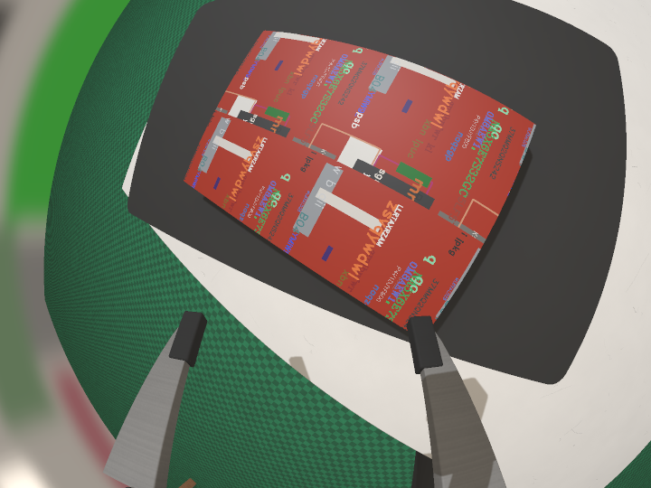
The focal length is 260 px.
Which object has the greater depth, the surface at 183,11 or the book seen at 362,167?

The surface at 183,11.

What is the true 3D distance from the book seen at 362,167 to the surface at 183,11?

2.469 m.

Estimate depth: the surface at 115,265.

1.586 m.

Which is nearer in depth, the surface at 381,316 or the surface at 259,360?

The surface at 381,316.

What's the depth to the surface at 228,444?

1.289 m.

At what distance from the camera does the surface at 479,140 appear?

0.120 m.

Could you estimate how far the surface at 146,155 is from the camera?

0.246 m.

